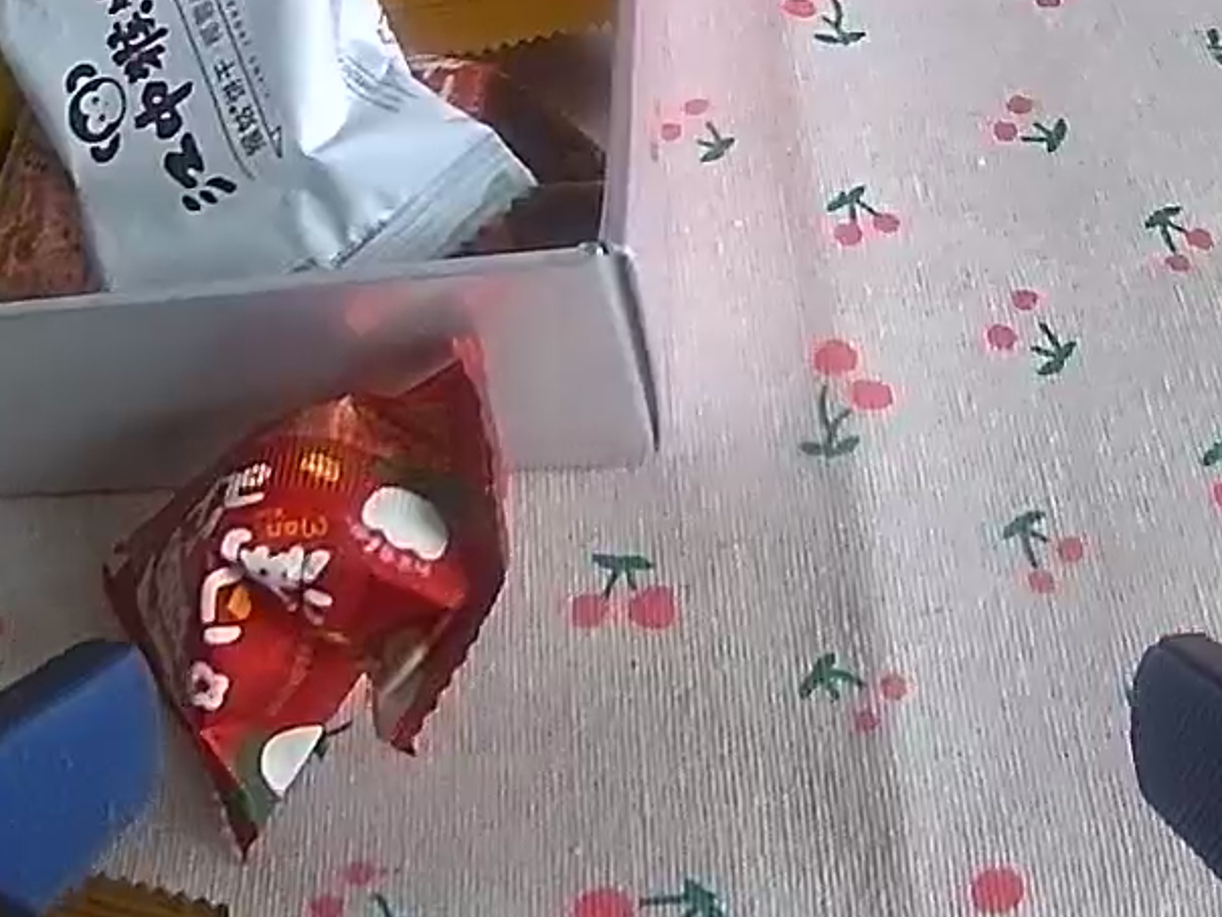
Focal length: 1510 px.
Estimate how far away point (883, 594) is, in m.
0.19
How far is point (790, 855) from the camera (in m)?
0.17
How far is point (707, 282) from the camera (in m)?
0.23
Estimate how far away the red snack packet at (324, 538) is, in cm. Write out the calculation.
Physical size ≈ 3.9 cm
Opposite edges: (266, 430), (422, 721)
Size in the image = √((422 − 266)² + (721 − 430)²) = 330 px
Distance from the camera = focal length × physical size ÷ size in the image = 1510 × 3.9 ÷ 330 = 17.8 cm
